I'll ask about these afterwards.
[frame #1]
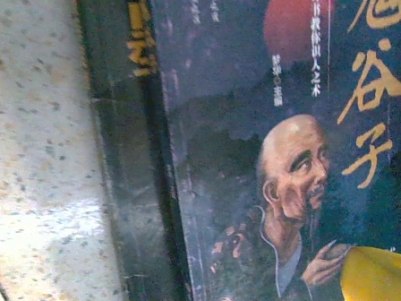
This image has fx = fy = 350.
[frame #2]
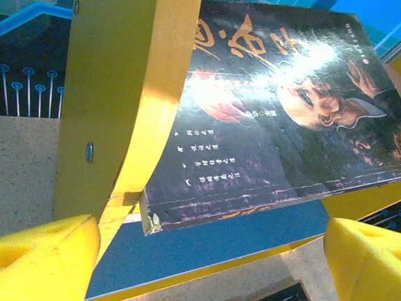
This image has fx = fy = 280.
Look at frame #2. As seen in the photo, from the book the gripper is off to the left.
